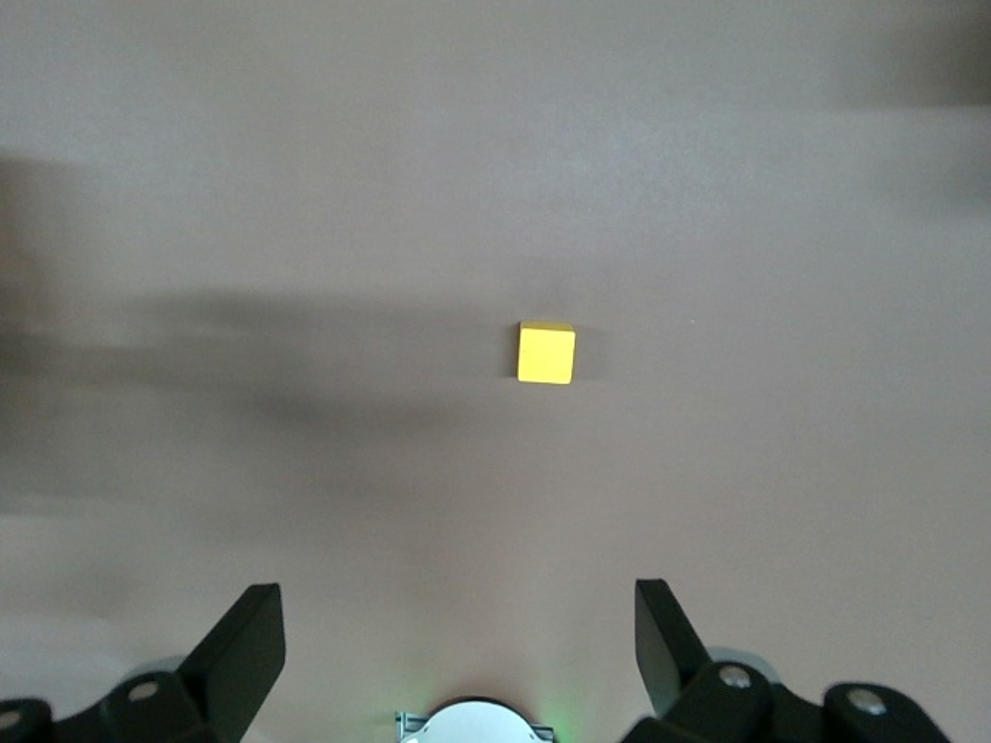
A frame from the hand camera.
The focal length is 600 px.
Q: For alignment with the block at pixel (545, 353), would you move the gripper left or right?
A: right
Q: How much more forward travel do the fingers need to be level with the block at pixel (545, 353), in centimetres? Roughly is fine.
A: 39
